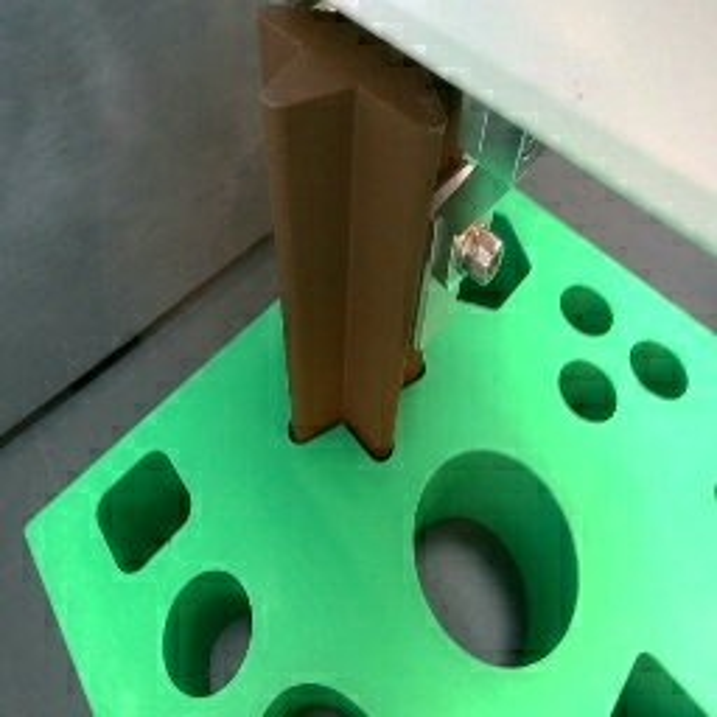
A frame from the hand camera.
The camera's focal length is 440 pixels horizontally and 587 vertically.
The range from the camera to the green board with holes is 140 millimeters.
